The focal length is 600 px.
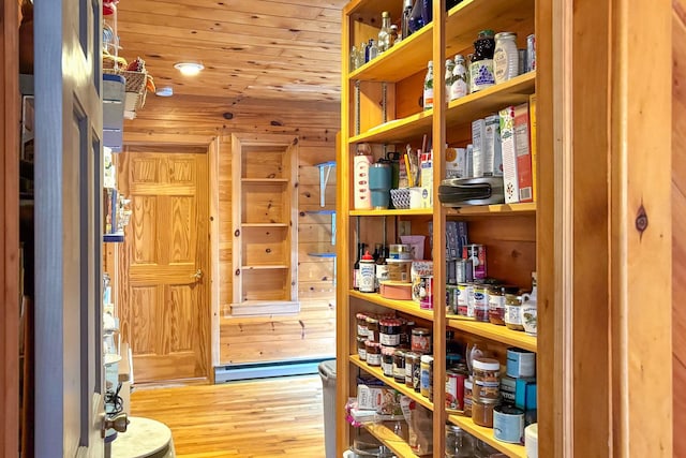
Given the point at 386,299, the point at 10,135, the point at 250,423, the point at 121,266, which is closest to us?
the point at 10,135

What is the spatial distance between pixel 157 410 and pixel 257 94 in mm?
2643

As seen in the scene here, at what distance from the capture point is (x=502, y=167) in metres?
1.67

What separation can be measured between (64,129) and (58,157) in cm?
4

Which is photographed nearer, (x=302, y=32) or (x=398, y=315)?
(x=398, y=315)

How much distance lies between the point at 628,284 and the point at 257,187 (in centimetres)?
476

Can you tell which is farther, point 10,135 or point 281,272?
point 281,272

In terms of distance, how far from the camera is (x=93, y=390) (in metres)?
1.22

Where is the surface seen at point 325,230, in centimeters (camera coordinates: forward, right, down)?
(550, -16, 1)

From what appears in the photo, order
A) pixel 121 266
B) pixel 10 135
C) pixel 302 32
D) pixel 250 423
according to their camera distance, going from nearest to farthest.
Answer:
pixel 10 135
pixel 302 32
pixel 250 423
pixel 121 266

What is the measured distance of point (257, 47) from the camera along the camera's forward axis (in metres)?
3.69

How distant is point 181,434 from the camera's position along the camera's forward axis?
3.89m

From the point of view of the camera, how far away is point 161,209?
512 cm

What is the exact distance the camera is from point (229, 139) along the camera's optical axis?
204 inches

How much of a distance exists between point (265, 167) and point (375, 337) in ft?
10.6

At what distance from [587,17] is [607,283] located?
352 millimetres

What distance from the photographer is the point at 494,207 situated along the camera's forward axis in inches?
64.3

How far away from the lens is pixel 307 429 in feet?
13.1

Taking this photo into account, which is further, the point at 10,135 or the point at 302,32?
the point at 302,32

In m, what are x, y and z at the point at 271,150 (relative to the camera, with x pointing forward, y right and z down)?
(5.41, -0.64, -0.70)

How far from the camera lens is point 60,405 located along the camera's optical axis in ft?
2.40

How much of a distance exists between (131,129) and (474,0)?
151 inches

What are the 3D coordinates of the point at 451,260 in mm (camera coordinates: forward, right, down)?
(2039, 367, 105)
